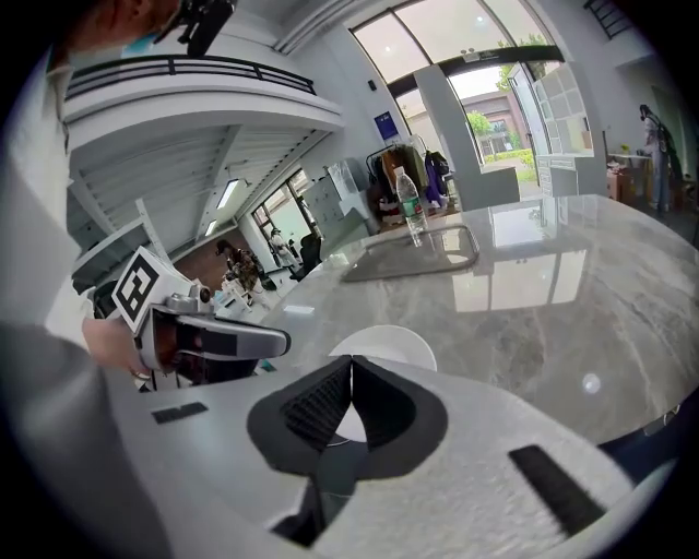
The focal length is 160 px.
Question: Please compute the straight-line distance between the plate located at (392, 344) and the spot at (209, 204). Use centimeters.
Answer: Roughly 484.5 centimeters.

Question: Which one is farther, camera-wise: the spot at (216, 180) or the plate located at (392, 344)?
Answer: The spot at (216, 180) is further away.

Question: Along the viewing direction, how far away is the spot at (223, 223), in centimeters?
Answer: Its depth is about 458.5 centimeters.

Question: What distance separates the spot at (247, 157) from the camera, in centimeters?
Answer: It's about 244.8 centimeters away.

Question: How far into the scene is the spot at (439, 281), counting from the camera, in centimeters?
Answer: Somewhere near 28.9 centimeters.

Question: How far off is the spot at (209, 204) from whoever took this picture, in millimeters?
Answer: The depth is 3058 millimeters.

